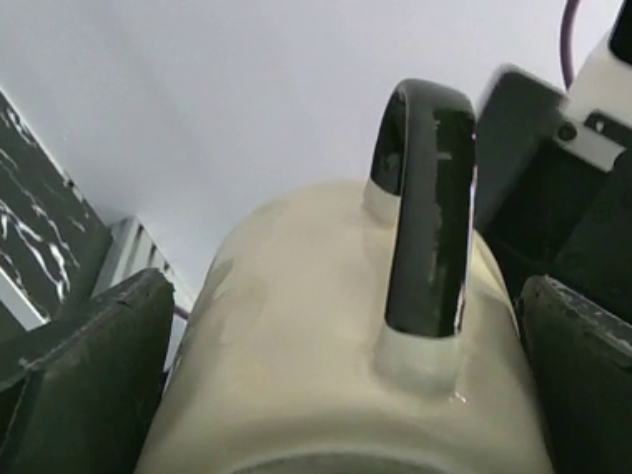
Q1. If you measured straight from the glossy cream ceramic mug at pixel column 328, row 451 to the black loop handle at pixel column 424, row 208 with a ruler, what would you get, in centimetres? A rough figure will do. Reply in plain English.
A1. As the crow flies, the glossy cream ceramic mug at pixel column 328, row 451 to the black loop handle at pixel column 424, row 208 is 4 cm.

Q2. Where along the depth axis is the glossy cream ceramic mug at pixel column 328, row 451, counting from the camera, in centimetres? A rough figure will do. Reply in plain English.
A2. The estimated depth of the glossy cream ceramic mug at pixel column 328, row 451 from the camera is 9 cm.

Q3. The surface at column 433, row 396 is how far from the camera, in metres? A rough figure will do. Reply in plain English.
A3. The distance from the camera to the surface at column 433, row 396 is 0.10 m.

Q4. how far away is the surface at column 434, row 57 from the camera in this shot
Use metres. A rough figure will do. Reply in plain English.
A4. The camera is separated from the surface at column 434, row 57 by 0.70 m.

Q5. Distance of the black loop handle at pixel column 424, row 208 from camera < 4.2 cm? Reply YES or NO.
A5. NO

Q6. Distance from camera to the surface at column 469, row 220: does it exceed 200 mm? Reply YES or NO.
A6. NO

